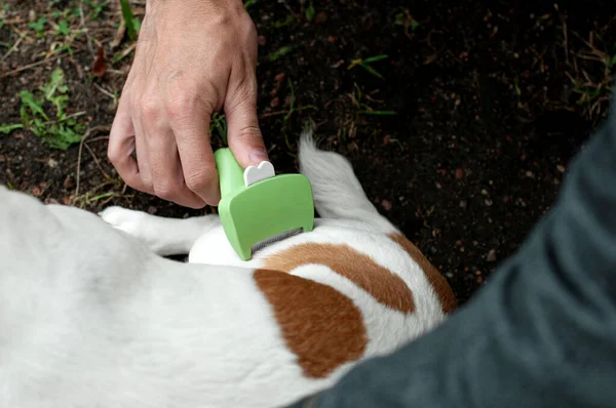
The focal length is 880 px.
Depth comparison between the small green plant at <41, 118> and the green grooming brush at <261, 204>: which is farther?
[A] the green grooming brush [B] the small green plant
B
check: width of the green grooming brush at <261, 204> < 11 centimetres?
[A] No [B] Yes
B
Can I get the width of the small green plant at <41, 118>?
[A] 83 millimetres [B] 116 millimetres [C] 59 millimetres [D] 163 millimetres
C
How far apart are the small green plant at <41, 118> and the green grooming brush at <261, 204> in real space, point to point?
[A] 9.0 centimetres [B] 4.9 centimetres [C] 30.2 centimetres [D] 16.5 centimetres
C
